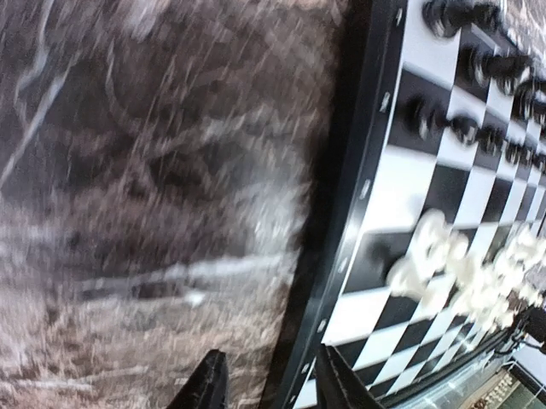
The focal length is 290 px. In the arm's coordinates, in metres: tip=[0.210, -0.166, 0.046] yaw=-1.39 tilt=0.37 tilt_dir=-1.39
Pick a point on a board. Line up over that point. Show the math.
Board: at (488, 196)
Where the gripper would land: (242, 300)
Gap right in the picture ≈ 0.140 m
Gap up in the picture ≈ 0.034 m
Picture right, in the arm's axes = (cos(yaw), sin(yaw)) = (cos(-1.39), sin(-1.39)) = (0.180, -0.984)
Picture up, in the arm's axes = (-sin(yaw), cos(yaw)) = (0.984, 0.180)
Move = gap right × picture right + gap up × picture up = 0.140 × (0.180, -0.984) + 0.034 × (0.984, 0.180) = (0.059, -0.132) m
New position = tip + move = (0.210, -0.166) + (0.059, -0.132) = (0.269, -0.298) m
Length of the move = √(0.059² + (-0.132)²) = 0.145 m
Lined up already (within 0.02 m)? 0.145 ≥ 0.02, so no
